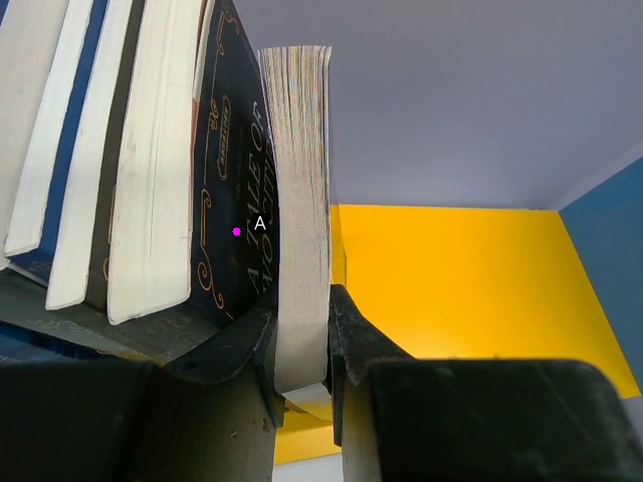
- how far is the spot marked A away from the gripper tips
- roughly 1.4 in
